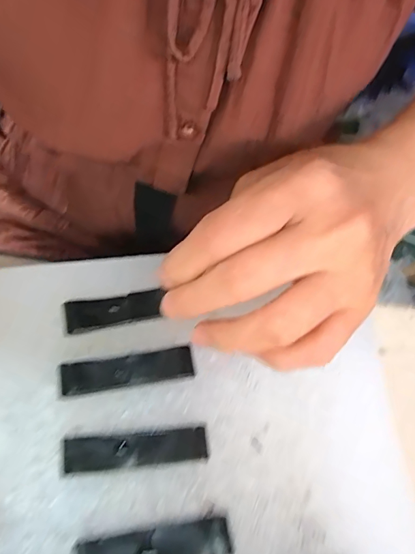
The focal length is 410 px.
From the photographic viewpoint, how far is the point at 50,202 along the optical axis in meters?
0.341

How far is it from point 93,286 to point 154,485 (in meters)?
0.103

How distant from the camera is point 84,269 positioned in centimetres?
21.7

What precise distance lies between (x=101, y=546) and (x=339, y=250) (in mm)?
157

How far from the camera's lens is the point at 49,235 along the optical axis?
14.10 inches

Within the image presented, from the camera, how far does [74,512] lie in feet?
0.554

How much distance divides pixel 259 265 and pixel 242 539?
0.391 feet

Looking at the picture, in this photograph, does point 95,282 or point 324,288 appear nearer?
point 324,288

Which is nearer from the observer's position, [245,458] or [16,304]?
[245,458]

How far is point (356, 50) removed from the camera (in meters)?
0.239

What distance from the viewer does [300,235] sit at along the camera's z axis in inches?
6.11

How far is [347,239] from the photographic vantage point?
0.159m

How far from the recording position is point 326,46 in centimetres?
22.4

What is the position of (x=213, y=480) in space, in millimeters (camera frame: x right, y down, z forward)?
(3, 93, 178)

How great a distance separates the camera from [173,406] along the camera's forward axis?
19.0 centimetres

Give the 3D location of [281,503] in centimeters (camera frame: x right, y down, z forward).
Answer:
(3.3, 10.2, 17.6)

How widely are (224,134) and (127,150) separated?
61 mm

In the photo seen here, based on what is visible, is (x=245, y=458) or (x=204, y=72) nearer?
(x=245, y=458)

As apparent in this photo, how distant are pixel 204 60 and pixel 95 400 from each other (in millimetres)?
174

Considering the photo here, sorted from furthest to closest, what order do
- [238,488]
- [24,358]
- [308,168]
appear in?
[24,358] > [238,488] > [308,168]

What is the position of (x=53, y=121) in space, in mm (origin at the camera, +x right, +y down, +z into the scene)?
(-94, -92, 254)

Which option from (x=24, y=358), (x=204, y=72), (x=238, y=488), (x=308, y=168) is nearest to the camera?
(x=308, y=168)

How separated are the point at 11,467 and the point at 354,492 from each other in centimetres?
15.7
